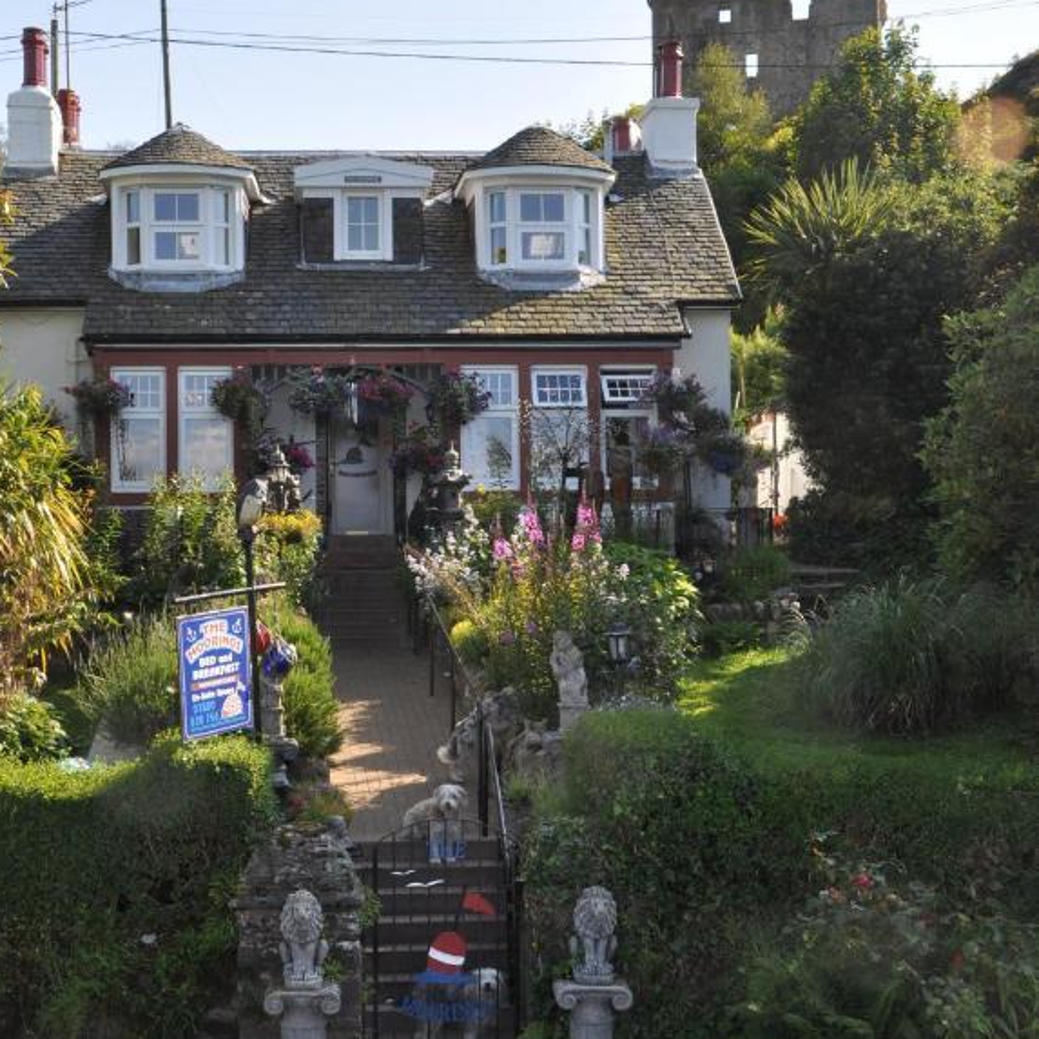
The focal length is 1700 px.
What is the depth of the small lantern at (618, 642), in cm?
1251.6
